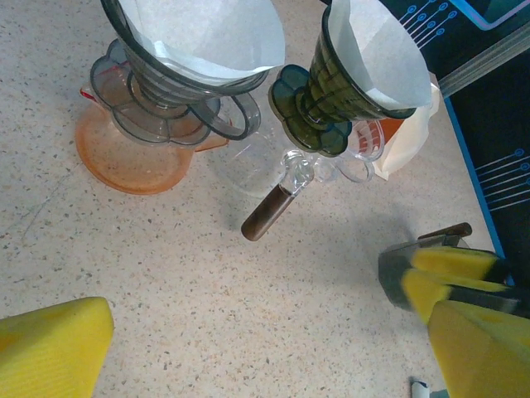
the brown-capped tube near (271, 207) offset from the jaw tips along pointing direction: 19.0 cm
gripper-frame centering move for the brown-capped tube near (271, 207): right by 0.1 cm; down by 6.8 cm
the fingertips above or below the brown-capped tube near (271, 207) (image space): below
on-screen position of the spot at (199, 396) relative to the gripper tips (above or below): below
